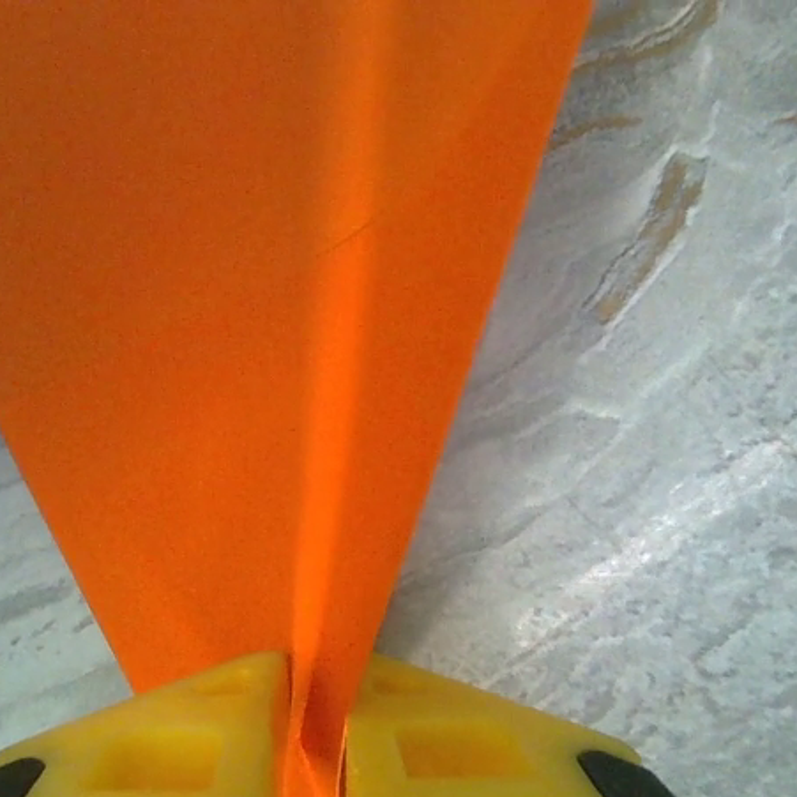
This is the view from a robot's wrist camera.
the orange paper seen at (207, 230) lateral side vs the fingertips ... left
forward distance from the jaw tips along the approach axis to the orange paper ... 2 centimeters
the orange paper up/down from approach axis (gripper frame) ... 6 centimeters up
